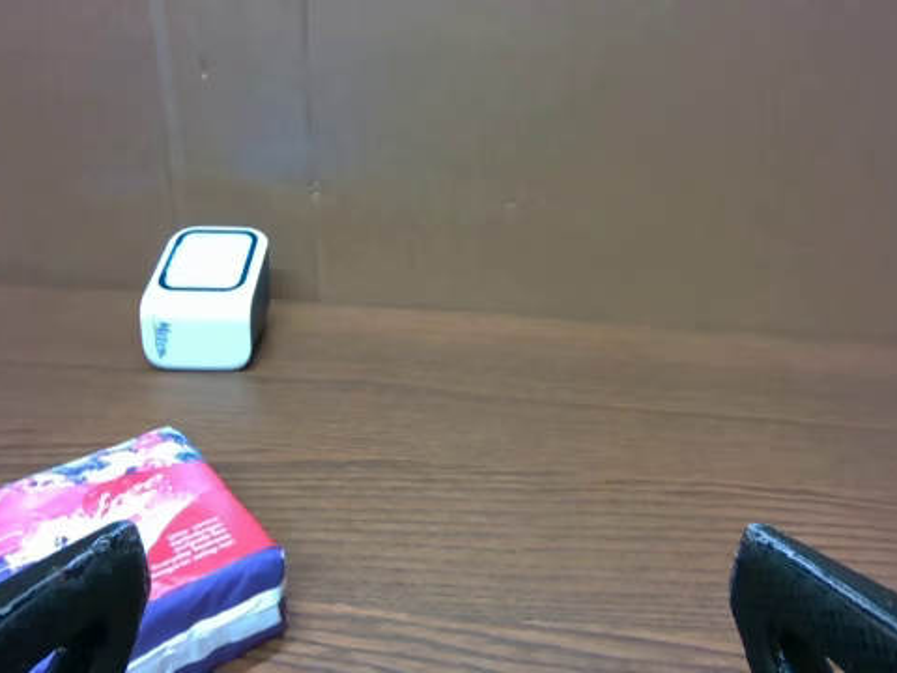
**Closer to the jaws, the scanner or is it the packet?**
packet

